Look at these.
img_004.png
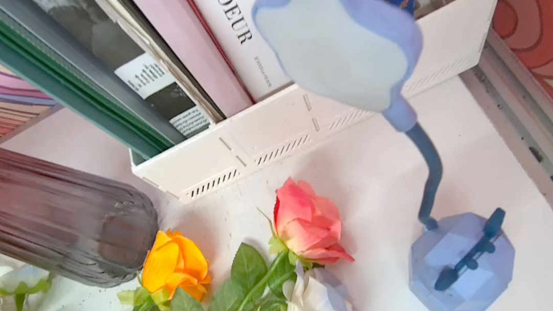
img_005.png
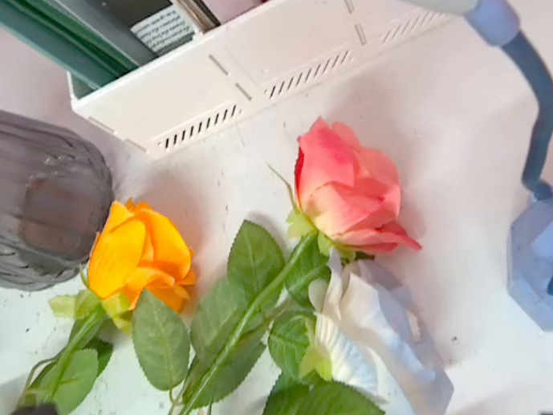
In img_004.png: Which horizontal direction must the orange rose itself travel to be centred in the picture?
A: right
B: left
A
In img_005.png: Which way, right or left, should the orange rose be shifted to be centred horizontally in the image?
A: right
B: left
A
